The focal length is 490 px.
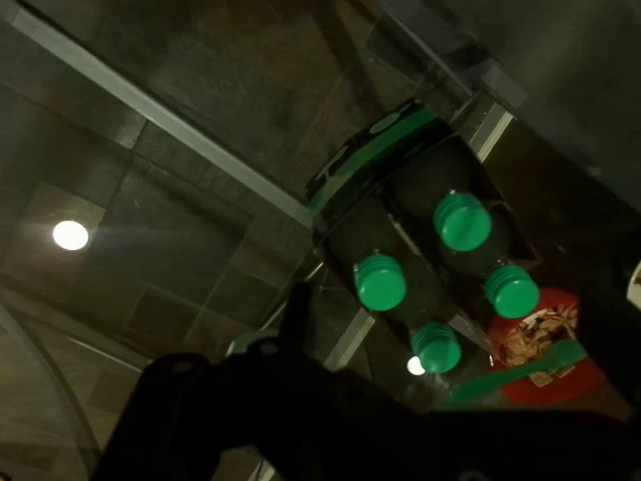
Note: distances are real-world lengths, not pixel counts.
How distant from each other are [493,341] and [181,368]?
414mm

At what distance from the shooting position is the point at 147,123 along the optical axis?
1.295 ft

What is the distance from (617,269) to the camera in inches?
16.63

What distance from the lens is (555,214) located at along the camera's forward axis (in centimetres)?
43.2

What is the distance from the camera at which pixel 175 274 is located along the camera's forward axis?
4.090 ft

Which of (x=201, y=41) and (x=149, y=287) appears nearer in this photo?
(x=201, y=41)

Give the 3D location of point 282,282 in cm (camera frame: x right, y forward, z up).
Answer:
(-9.8, 128.5, -10.9)

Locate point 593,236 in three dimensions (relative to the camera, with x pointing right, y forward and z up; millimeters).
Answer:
(258, 444, 3)

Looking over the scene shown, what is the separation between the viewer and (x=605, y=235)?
44.4 cm

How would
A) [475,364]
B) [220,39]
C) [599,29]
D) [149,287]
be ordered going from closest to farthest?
[599,29], [475,364], [220,39], [149,287]

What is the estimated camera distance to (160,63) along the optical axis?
3.417ft

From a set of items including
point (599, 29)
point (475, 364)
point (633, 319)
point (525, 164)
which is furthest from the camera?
point (475, 364)

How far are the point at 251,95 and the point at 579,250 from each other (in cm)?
80.1

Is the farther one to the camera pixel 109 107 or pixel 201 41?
pixel 201 41

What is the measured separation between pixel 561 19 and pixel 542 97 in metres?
0.058

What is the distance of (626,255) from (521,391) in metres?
0.167

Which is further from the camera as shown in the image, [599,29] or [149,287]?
[149,287]

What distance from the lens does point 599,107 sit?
38.3 cm

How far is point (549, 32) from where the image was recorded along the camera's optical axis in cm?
35.3

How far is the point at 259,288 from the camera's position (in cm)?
129.0

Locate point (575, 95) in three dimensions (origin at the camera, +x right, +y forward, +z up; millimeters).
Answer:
(204, 378, 116)

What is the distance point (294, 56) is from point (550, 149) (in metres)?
0.738

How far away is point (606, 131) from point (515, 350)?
0.210 meters
